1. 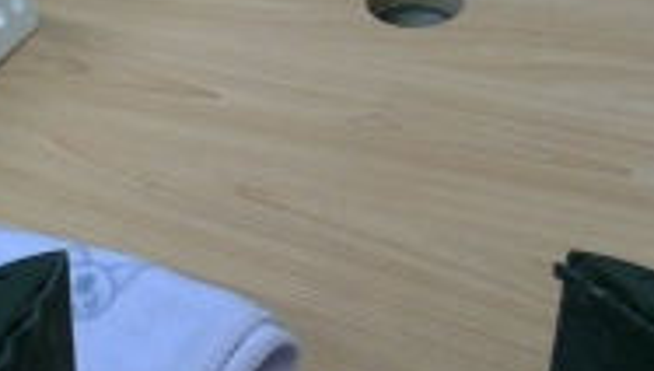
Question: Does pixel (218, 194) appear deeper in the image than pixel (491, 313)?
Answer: yes

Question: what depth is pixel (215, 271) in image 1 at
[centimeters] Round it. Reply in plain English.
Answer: The camera is separated from pixel (215, 271) in image 1 by 27 cm.

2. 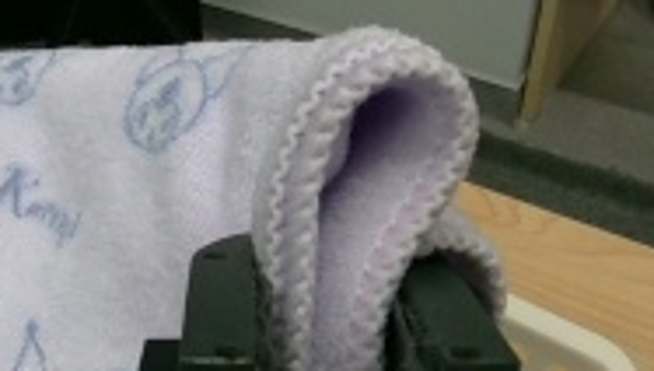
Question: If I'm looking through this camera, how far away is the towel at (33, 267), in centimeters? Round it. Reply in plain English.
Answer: The towel at (33, 267) has a depth from the camera of 14 cm.

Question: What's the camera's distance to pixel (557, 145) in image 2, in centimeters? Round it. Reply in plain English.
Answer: Judging by eye, pixel (557, 145) in image 2 is 141 cm from the camera.

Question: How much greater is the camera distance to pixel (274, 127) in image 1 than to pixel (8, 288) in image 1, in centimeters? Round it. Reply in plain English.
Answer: Behind pixel (8, 288) in image 1, at a greater camera distance, sits pixel (274, 127) in image 1, by 25 cm.

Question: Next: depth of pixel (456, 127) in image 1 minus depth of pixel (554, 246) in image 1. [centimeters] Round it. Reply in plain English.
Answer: Seen from the camera, pixel (456, 127) in image 1 lies further off than pixel (554, 246) in image 1 by about 5 cm.

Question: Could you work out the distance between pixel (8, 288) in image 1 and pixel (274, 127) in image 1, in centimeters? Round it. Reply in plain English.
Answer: Measured point to point, pixel (8, 288) in image 1 and pixel (274, 127) in image 1 are 25 cm apart.

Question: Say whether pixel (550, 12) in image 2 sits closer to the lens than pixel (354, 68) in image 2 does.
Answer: no

